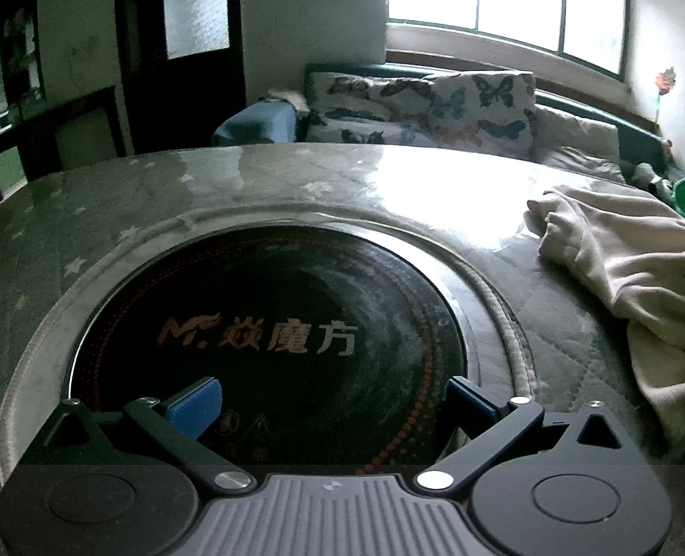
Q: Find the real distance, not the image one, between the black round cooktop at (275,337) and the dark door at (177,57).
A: 260.8 centimetres.
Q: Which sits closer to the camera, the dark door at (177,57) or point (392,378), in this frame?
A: Point (392,378).
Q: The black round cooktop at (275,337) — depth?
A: 18.0 centimetres.
